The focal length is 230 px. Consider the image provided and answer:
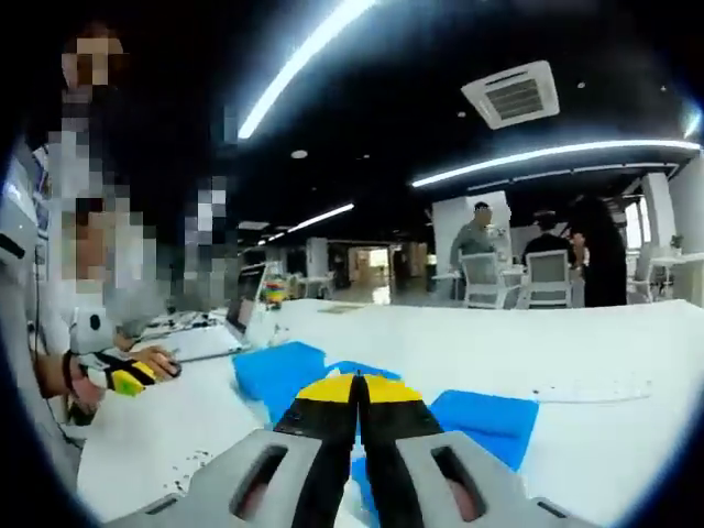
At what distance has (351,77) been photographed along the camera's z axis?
1594 millimetres

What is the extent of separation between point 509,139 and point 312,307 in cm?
316.4

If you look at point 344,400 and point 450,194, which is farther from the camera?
point 450,194

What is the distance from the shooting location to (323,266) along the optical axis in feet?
16.208

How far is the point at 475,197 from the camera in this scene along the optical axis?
11.861ft

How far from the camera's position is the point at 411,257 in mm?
4555

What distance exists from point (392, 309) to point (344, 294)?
375.9 cm

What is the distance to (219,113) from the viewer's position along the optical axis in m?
1.715

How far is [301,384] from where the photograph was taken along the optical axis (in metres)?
0.308

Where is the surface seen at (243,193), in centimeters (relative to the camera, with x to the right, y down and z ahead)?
(-210.6, -133.3, 373.9)

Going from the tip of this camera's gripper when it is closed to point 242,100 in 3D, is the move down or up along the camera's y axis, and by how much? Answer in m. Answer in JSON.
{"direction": "up", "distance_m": 1.684}

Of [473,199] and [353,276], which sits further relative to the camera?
[353,276]

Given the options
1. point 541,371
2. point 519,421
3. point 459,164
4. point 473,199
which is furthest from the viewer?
point 473,199

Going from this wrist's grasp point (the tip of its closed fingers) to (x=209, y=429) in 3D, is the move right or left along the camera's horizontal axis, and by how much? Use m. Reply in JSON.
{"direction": "left", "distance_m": 0.222}

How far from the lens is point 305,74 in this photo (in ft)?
4.979

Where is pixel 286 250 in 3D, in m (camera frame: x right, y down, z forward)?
(-1.639, -0.351, 5.110)

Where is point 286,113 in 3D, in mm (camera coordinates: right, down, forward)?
(-781, -1651, 2040)

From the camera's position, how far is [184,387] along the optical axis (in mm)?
315

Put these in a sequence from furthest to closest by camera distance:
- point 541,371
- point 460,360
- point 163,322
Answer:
point 163,322 → point 460,360 → point 541,371

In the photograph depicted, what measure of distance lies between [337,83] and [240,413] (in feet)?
7.844

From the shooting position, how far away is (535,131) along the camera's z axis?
194.9 centimetres

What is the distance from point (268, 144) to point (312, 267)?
291.5cm

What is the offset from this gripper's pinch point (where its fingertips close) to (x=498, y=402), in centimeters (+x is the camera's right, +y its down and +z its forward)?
(14.5, 9.7, 6.2)

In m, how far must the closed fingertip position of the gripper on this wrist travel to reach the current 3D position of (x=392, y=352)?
0.440

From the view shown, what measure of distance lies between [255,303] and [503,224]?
3.858m

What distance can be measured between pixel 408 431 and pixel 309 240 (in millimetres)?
5163

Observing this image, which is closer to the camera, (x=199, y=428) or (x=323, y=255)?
(x=199, y=428)
